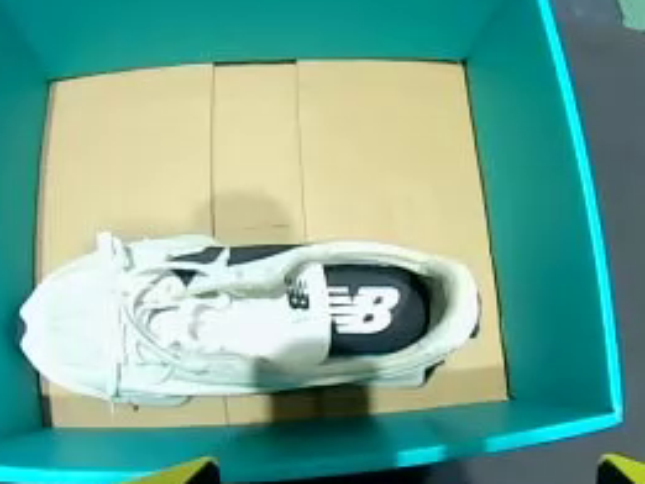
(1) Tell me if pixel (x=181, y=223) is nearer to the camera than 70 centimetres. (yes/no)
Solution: Yes
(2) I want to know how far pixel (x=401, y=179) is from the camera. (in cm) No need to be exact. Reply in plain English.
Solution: In camera coordinates, pixel (x=401, y=179) has a depth of 40 centimetres.
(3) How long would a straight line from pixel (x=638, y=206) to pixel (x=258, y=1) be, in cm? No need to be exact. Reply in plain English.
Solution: In the real scene, pixel (x=638, y=206) and pixel (x=258, y=1) are separated by 38 centimetres, point to point.
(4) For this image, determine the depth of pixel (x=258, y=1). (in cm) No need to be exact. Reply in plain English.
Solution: The depth at pixel (x=258, y=1) is 33 centimetres.
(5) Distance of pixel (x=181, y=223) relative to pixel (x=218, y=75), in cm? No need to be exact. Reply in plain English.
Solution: The real-world distance between pixel (x=218, y=75) and pixel (x=181, y=223) is approximately 12 centimetres.
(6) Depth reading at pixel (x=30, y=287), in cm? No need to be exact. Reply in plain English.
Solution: Along the camera's viewing axis, pixel (x=30, y=287) is 35 centimetres out.
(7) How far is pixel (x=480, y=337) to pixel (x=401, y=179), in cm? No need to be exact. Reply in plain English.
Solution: Measured in 3D, the distance from pixel (x=480, y=337) to pixel (x=401, y=179) is 14 centimetres.
